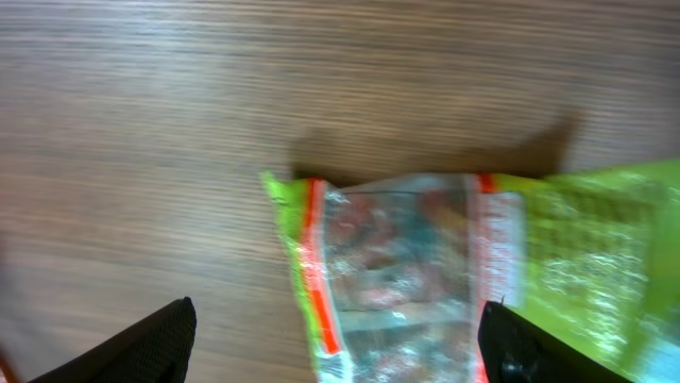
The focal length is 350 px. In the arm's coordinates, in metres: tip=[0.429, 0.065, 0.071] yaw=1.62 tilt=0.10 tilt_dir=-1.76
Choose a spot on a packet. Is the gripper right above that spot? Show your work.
Packet: at (414, 246)
Where the gripper would land: (349, 230)
Offset right in the picture ≈ 0.027 m
Offset up in the picture ≈ -0.006 m
Picture right, in the arm's axes = (cos(yaw), sin(yaw)) = (cos(1.62), sin(1.62)) = (-0.049, 0.999)
Picture up, in the arm's axes = (-sin(yaw), cos(yaw)) = (-0.999, -0.049)
Move = offset right × picture right + offset up × picture up = 0.027 × (-0.049, 0.999) + (-0.006) × (-0.999, -0.049) = (0.005, 0.027) m
Goal = tip + move = (0.429, 0.065) + (0.005, 0.027) = (0.434, 0.092) m
Length of the move = √(0.005² + 0.027²) = 0.027 m
Lined up (within 0.02 m)? 0.027 ≥ 0.02, so no
